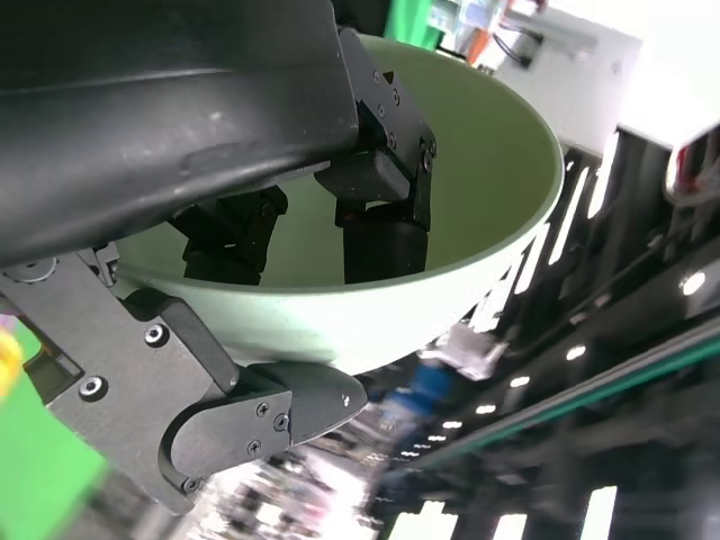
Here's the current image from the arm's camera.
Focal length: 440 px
Given point x=590, y=452 and point x=448, y=435, the farther one from the lens is point x=448, y=435.
Checking point x=621, y=444 against point x=561, y=451, the farther from the camera turns out to be point x=561, y=451.
When point x=182, y=347 and point x=448, y=498 are compared by camera distance, the farther is point x=448, y=498.
Along the camera's viewing axis, point x=356, y=72 is 11 centimeters out.
